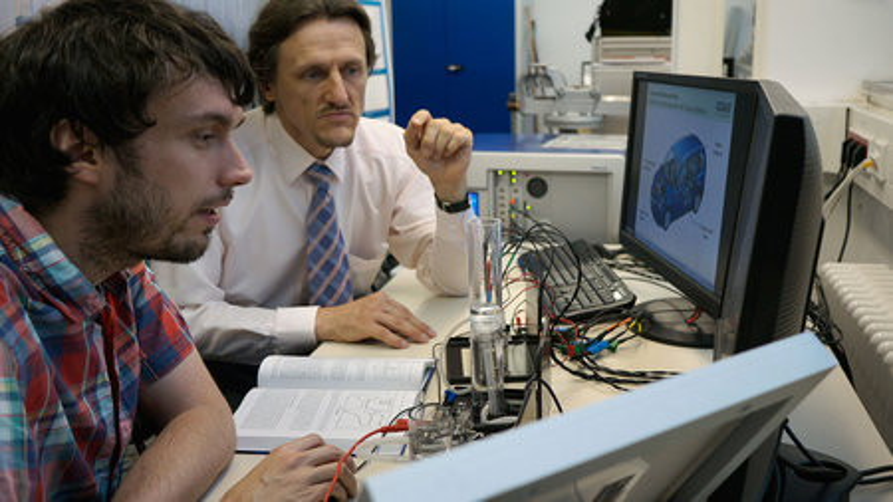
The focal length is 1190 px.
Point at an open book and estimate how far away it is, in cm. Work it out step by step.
Pixel: (326, 399)
Opposite edges: (237, 417), (429, 377)
Size in the image = √((429 - 237)² + (417 - 377)²) = 196 px
Actual size ≈ 30.4 cm
Distance from the camera = focal length · actual size / size in the image = 1190 · 30.4 / 196 = 184.6 cm
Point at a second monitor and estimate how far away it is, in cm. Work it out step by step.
Pixel: (723, 207)
Opposite edges: (705, 78), (741, 350)
Size in the image = √((741 - 705)² + (350 - 78)²) = 274 px
Actual size ≈ 41.1 cm
Distance from the camera = focal length · actual size / size in the image = 1190 · 41.1 / 274 = 178.5 cm
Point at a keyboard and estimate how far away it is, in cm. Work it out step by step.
Pixel: (566, 280)
Opposite edges: (522, 256), (632, 304)
Size in the image = √((632 - 522)² + (304 - 256)²) = 120 px
Actual size ≈ 22.2 cm
Distance from the camera = focal length · actual size / size in the image = 1190 · 22.2 / 120 = 220.2 cm
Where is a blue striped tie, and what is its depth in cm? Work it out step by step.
Pixel: (326, 247)
Opposite edges: (318, 165), (330, 304)
Size in the image = √((330 - 318)² + (304 - 165)²) = 140 px
Actual size ≈ 26.8 cm
Distance from the camera = focal length · actual size / size in the image = 1190 · 26.8 / 140 = 227.8 cm
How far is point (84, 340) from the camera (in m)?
1.573
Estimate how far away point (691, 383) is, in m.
1.050
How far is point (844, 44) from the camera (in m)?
2.493
